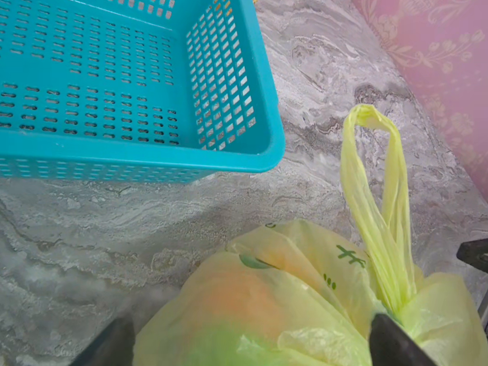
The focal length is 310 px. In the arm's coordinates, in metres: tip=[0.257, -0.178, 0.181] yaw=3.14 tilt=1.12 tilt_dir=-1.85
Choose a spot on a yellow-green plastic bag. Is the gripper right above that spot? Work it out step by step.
Yellow-green plastic bag: pixel (254, 357)
Where the gripper would land: (168, 348)
Error right in the image ~ 0.031 m
Error up in the image ~ -0.004 m
Image right, in the arm's axes = (cos(yaw), sin(yaw)) = (cos(3.14), sin(3.14)) = (-1.000, 0.002)
Image up, in the arm's axes = (-sin(yaw), cos(yaw)) = (-0.002, -1.000)
Move = error right * image right + error up * image up = 0.031 * (-1.000, 0.002) + (-0.004) * (-0.002, -1.000) = (-0.031, 0.004) m
Goal = tip + move = (0.257, -0.178) + (-0.031, 0.004) = (0.226, -0.174) m
Distance to move = sqrt((-0.031)**2 + 0.004**2) = 0.031 m
Lined up (within 0.02 m)? 0.031 >= 0.02, so no
